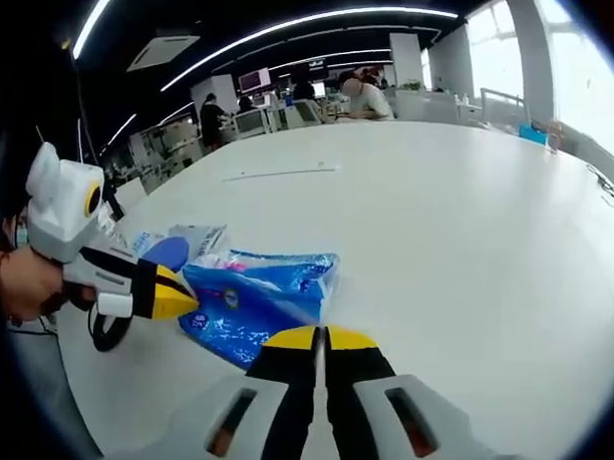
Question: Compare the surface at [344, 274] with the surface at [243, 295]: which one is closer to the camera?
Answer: surface at [243, 295]

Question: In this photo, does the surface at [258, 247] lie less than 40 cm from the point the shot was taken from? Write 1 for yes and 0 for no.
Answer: 1

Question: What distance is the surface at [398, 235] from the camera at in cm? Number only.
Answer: 21.1

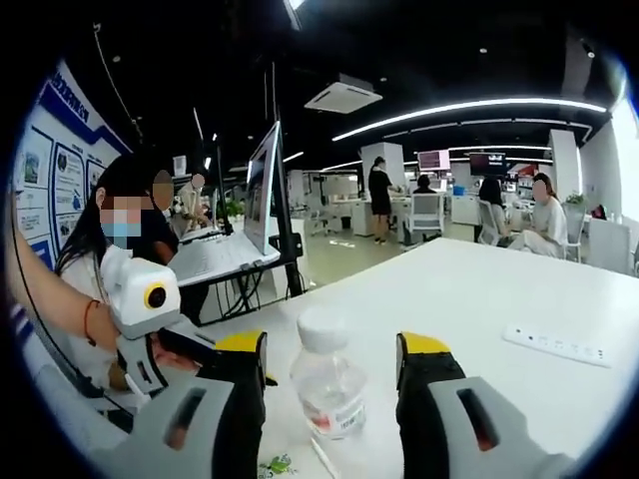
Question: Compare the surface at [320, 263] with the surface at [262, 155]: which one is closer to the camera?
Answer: surface at [262, 155]

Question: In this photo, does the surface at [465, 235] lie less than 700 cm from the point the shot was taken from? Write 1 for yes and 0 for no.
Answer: 1

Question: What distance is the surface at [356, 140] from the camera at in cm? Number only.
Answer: 535.3

